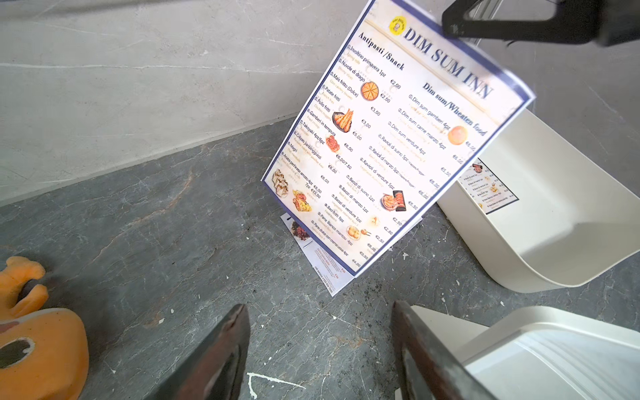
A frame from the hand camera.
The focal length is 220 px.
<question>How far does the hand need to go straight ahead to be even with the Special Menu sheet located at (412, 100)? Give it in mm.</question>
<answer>Only counting the approach direction, the Special Menu sheet located at (412, 100) is forward of the fingertip plane by 160 millimeters.</answer>
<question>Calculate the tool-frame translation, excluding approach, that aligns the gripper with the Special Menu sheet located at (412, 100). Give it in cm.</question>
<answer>To line the gripper up with the Special Menu sheet located at (412, 100) in its own frame, it should move 8.7 centimeters right and 6.4 centimeters up.</answer>
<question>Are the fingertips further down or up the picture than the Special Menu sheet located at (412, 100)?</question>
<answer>The fingertips are further down in the picture.</answer>
